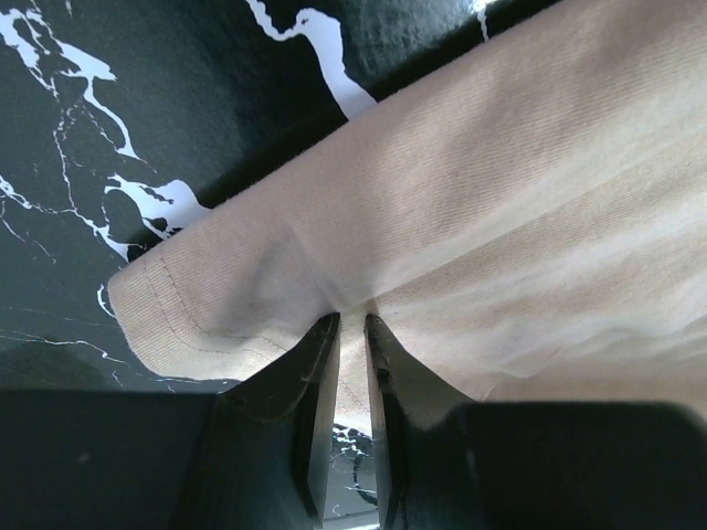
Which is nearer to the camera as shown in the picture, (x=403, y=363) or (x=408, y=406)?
(x=408, y=406)

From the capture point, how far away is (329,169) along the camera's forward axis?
101 millimetres

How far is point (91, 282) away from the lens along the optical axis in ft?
0.42

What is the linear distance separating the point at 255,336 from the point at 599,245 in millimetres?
107

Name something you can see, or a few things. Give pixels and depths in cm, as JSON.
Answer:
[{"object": "tan t-shirt", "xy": [497, 200], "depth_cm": 10.2}]

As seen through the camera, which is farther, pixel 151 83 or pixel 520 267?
pixel 520 267

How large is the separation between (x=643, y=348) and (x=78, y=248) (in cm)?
20.7

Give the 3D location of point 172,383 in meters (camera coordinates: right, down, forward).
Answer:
(-0.074, 0.047, 0.174)

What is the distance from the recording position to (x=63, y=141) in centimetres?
9.6

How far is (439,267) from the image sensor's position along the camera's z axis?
0.405ft

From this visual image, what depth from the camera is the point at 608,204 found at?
0.12m

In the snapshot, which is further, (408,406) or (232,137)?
(232,137)

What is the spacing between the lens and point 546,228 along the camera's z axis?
0.12 m

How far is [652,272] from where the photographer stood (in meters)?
0.13

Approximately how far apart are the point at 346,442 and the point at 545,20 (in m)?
0.21

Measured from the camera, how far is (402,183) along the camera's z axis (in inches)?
3.91

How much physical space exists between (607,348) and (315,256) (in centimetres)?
13.4

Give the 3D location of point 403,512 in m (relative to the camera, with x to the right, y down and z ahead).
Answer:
(0.008, 0.041, 0.071)
